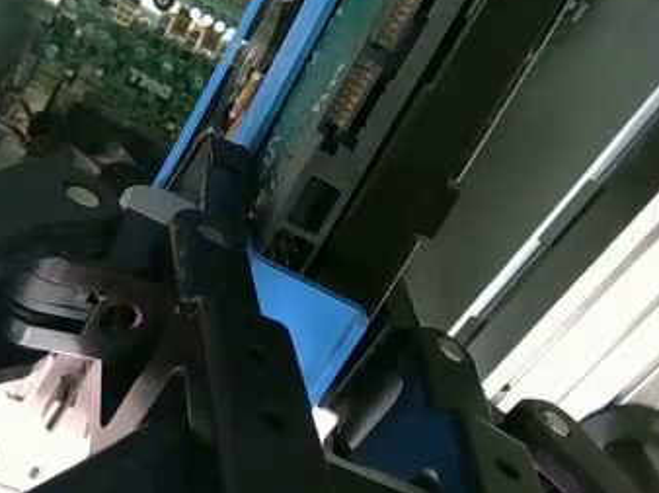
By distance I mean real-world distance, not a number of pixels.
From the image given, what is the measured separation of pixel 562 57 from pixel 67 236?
14.29 inches

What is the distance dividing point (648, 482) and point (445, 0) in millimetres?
550

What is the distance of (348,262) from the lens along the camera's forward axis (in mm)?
132

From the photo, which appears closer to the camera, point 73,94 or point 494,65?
point 494,65

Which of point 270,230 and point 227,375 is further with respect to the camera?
point 270,230

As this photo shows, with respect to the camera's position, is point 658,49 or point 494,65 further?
point 658,49

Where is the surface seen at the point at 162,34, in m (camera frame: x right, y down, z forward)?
(-0.092, -0.117, 0.420)

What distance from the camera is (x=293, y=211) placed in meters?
0.13

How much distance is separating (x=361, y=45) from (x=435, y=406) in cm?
5.7

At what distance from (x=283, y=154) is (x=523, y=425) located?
61 mm

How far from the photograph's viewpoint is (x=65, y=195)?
0.342ft

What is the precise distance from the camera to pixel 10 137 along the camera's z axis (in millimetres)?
371

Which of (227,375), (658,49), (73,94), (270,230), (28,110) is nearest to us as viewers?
(227,375)

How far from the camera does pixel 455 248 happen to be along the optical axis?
408 mm

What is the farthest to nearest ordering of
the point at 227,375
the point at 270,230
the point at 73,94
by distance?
the point at 73,94 → the point at 270,230 → the point at 227,375

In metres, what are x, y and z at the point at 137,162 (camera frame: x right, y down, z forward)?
(-0.098, -0.043, 0.386)

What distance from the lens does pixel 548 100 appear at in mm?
399

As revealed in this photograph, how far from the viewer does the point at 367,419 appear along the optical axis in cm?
12.8

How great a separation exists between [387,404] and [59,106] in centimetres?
30.6

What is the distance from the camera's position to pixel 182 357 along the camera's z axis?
0.09 metres

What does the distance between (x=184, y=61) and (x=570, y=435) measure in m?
0.35

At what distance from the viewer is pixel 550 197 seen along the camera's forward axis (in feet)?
1.09

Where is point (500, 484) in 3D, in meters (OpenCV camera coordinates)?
(0.020, 0.028, 0.093)
